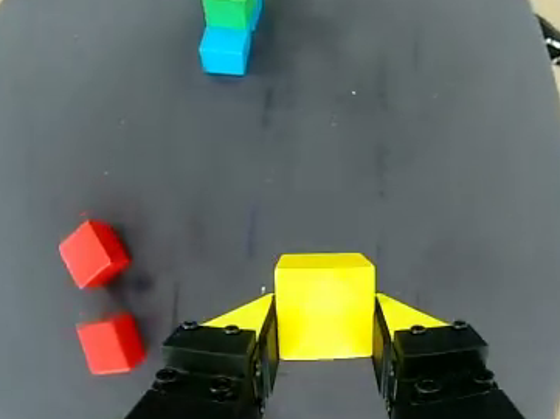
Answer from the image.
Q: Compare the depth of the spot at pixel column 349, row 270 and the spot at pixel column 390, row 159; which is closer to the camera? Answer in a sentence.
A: Of the spot at pixel column 349, row 270 and the spot at pixel column 390, row 159, the shallower in depth is the spot at pixel column 349, row 270.
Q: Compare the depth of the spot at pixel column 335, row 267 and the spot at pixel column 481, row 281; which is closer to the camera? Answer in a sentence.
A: Of the spot at pixel column 335, row 267 and the spot at pixel column 481, row 281, the shallower in depth is the spot at pixel column 335, row 267.
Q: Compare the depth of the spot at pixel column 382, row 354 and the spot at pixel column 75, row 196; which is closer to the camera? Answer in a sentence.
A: Of the spot at pixel column 382, row 354 and the spot at pixel column 75, row 196, the shallower in depth is the spot at pixel column 382, row 354.
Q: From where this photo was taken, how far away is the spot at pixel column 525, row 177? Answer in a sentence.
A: The image puts the spot at pixel column 525, row 177 at a depth of 22.2 cm.
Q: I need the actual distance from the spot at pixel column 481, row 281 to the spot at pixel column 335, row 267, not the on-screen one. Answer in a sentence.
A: The distance separating the spot at pixel column 481, row 281 and the spot at pixel column 335, row 267 is roughly 16.8 cm.
